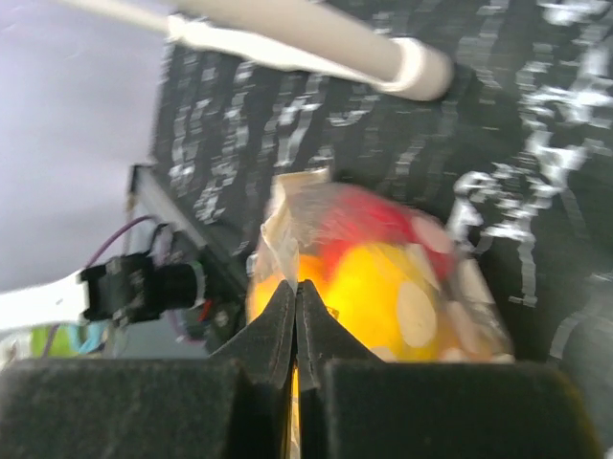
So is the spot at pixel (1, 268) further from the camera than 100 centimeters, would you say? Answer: no
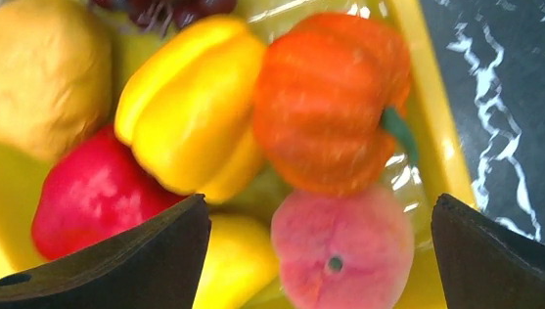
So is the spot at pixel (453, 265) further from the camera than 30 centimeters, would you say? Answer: no
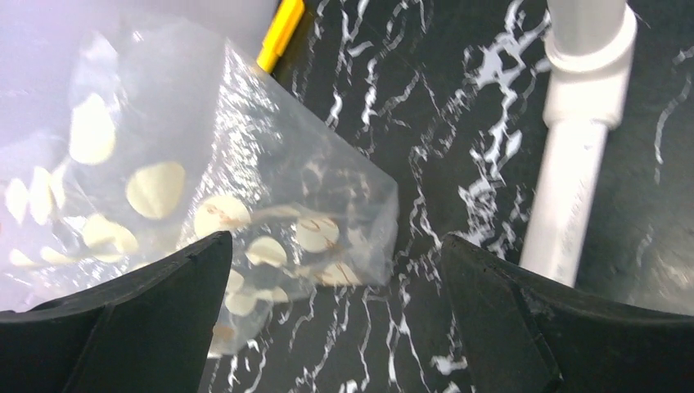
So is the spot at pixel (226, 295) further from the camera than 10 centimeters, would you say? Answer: yes
